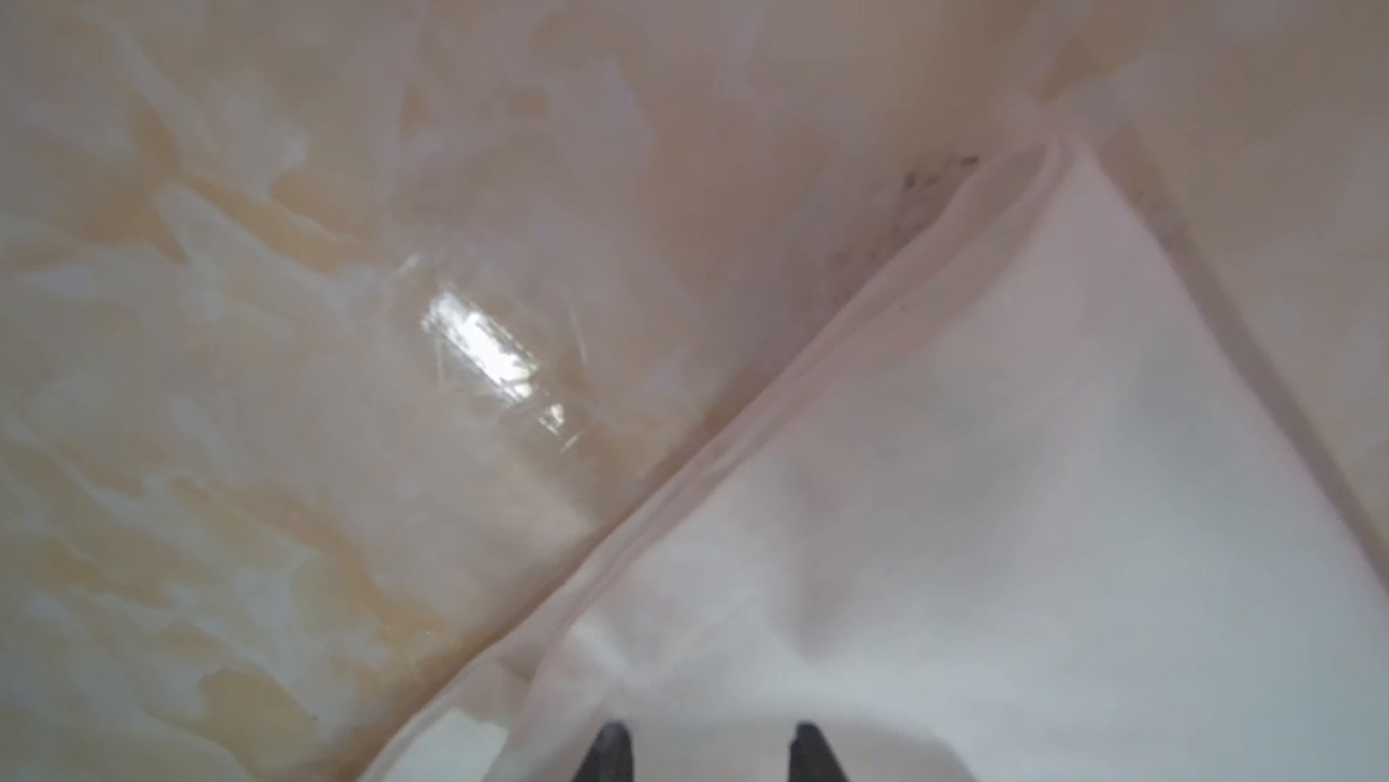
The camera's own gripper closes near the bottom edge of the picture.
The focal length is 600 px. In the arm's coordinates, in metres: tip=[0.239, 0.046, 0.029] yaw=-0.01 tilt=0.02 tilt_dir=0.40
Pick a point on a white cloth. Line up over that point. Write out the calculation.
White cloth: at (1083, 683)
Going straight down, the gripper lands at: (701, 637)
Gap right in the image ≈ 0.068 m
Gap up in the image ≈ -0.001 m
Image right, in the arm's axes = (cos(yaw), sin(yaw)) = (cos(-0.01), sin(-0.01)) = (1.000, -0.010)
Image up, in the arm's axes = (-sin(yaw), cos(yaw)) = (0.010, 1.000)
Move = gap right × image right + gap up × image up = 0.068 × (1.000, -0.010) + (-0.001) × (0.010, 1.000) = (0.068, -0.002) m
New position = tip + move = (0.239, 0.046) + (0.068, -0.002) = (0.307, 0.044) m
Distance to move = √(0.068² + (-0.002)²) = 0.068 m
Lined up to begin with (within 0.02 m)? 0.068 ≥ 0.02, so no
